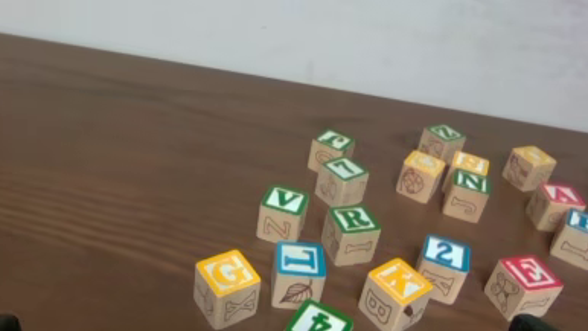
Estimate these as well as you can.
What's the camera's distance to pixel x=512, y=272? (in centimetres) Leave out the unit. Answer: 33.0
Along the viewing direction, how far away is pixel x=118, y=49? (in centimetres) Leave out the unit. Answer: 62.4
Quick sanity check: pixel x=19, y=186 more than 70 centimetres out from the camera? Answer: No
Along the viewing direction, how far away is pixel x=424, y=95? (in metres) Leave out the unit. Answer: 0.612
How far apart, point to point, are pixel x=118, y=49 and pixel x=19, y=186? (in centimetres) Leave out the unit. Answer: 30.1
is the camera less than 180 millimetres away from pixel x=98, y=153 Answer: No
